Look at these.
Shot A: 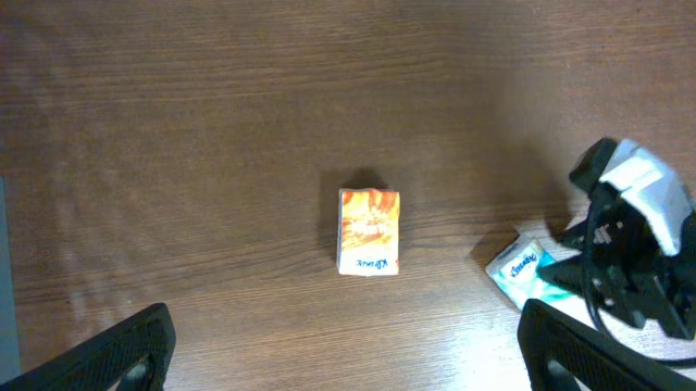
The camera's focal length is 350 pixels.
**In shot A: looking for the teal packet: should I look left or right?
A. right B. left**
A

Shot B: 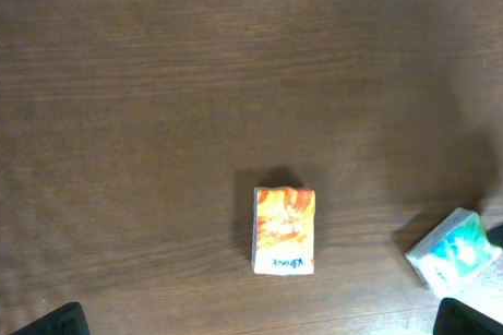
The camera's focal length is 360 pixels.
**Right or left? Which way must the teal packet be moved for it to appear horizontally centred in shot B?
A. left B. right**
A

